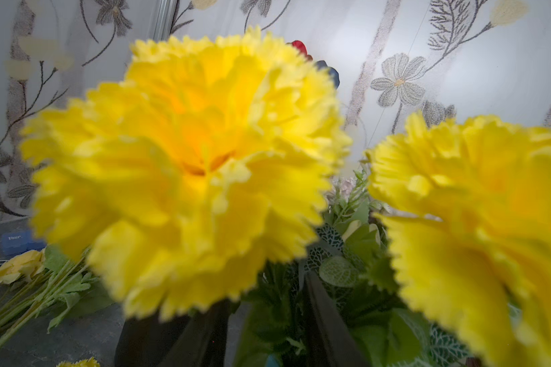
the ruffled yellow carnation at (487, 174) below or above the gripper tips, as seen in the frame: Above.
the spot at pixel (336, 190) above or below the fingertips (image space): Above.
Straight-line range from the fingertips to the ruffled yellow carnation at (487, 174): 0.084 m.
